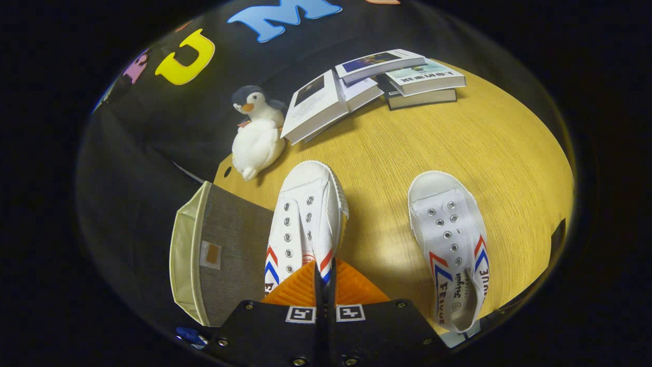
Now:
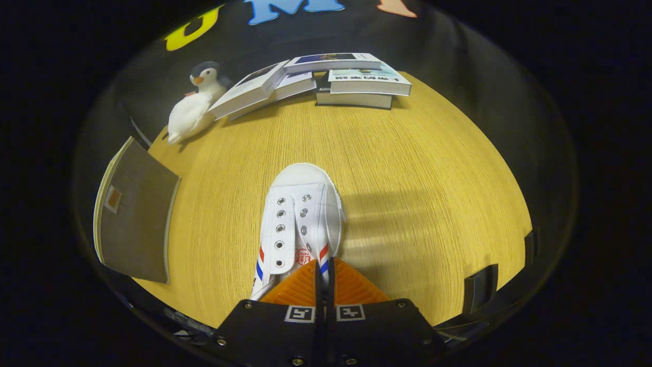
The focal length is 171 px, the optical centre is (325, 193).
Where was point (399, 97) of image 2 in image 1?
[458, 88]
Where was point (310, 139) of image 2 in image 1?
[412, 145]
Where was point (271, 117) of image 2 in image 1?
[354, 130]
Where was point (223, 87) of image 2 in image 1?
[278, 109]
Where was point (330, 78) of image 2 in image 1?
[398, 82]
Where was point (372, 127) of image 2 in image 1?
[455, 122]
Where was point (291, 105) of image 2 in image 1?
[366, 114]
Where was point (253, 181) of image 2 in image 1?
[376, 196]
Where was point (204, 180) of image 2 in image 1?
hidden
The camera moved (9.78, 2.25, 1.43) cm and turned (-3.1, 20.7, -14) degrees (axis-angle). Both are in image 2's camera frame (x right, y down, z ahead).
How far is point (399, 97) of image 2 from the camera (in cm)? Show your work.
In image 1: (458, 88)
Lens distortion: too large to triangulate
Depth ≈ 31.9 cm
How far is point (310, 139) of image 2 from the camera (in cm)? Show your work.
In image 1: (412, 145)
Lens distortion: too large to triangulate
Depth ≈ 28.4 cm
